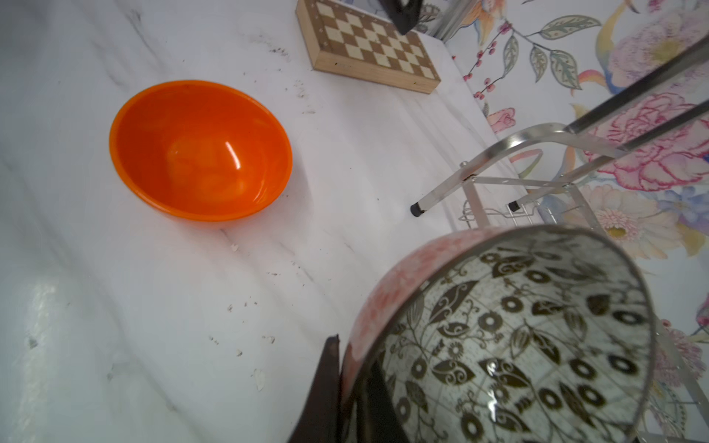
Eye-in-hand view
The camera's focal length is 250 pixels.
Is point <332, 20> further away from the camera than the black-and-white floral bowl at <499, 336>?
yes

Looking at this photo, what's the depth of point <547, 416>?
about 4.1 inches

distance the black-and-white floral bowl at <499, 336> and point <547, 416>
about 1.2 inches

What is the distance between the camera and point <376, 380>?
about 2.9 inches

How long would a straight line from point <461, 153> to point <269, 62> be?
about 13.0 inches

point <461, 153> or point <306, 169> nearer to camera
point <306, 169>

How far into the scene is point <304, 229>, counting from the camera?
about 9.5 inches

